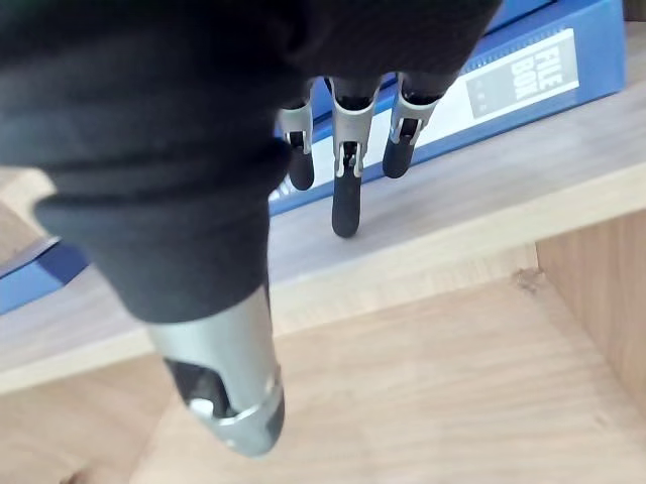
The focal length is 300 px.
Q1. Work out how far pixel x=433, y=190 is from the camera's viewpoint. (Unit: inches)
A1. 7.0in

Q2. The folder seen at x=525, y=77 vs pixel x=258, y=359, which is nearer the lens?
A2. Pixel x=258, y=359

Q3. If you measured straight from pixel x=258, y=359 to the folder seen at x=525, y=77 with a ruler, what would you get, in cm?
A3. 21.1cm

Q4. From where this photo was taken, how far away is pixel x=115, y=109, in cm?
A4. 4.2cm

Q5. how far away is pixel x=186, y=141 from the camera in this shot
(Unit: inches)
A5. 1.8in

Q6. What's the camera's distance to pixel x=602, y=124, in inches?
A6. 6.0in

